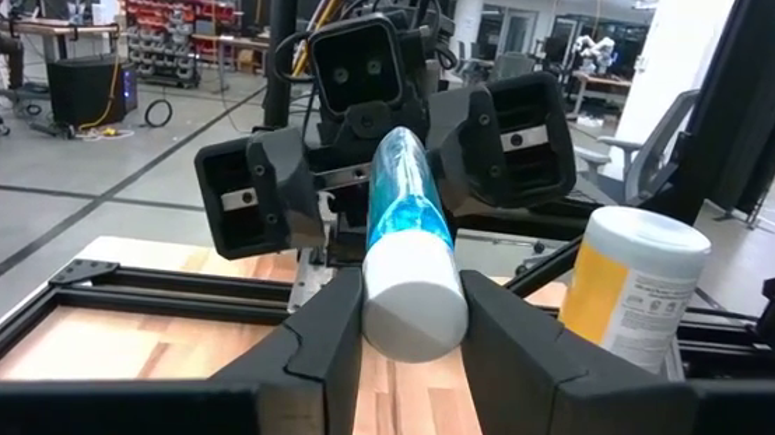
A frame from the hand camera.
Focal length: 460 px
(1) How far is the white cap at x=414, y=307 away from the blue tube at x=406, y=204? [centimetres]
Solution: 3.2 centimetres
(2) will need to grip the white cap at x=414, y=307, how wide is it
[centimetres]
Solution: 1.9 centimetres
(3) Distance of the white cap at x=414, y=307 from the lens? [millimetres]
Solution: 90 millimetres
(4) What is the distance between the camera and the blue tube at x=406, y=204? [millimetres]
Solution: 115 millimetres
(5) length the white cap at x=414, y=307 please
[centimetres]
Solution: 2.8 centimetres
